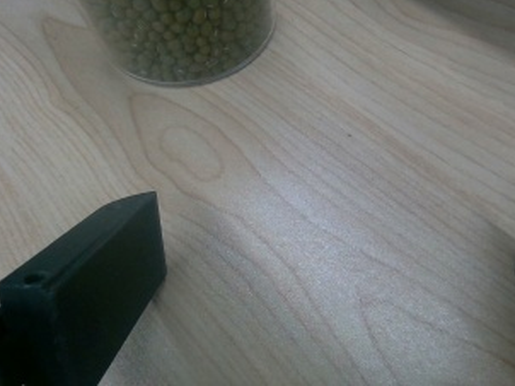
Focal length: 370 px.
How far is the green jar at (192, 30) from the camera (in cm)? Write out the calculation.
True size: about 5.2 cm
Edge pixels: (99, 30), (271, 30)
Size in the image = 271 - 99 = 172 px
Depth = focal length * true size / size in the image = 370 * 5.2 / 172 = 11.2 cm
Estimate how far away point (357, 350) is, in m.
0.082
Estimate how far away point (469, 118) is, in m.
0.111
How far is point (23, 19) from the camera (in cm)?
13.7
